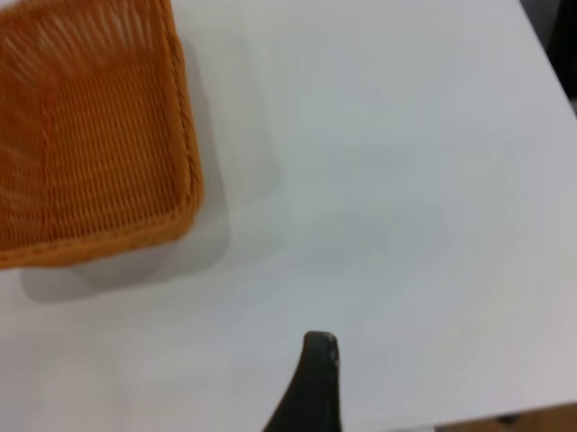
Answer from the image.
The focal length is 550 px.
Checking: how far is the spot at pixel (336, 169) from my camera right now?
0.529 m
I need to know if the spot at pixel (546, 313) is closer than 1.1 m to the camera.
yep
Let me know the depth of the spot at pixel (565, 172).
0.503 m
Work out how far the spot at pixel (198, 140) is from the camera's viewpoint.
0.560 m
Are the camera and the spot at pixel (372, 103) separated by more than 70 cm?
nope
